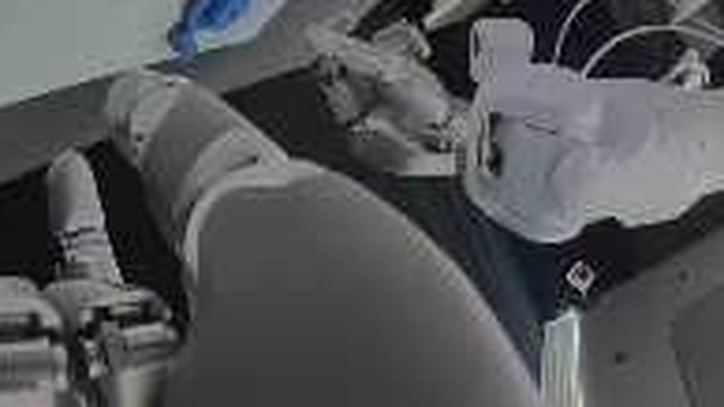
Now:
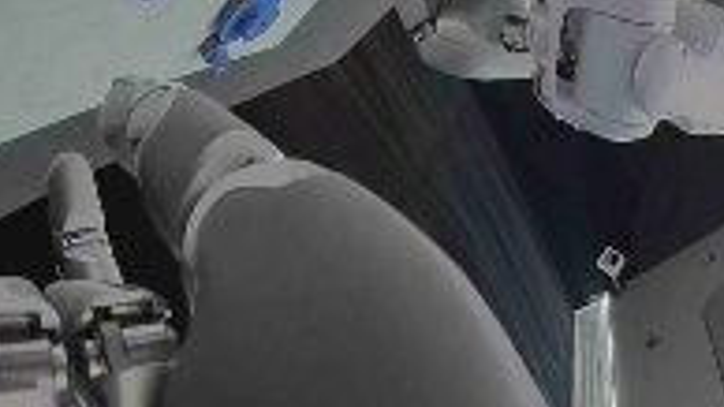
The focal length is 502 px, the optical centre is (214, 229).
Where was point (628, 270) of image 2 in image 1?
[598, 285]
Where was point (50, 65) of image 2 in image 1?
[5, 40]
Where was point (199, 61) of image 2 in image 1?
[166, 49]
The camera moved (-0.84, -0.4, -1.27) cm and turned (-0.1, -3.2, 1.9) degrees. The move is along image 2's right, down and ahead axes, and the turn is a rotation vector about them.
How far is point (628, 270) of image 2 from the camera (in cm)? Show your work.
In image 1: (598, 285)
Lens distortion: too large to triangulate
Estimated depth ≈ 232.4 cm
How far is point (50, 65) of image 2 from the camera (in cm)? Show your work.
In image 1: (5, 40)
Lens distortion: too large to triangulate
Estimated depth ≈ 25.3 cm
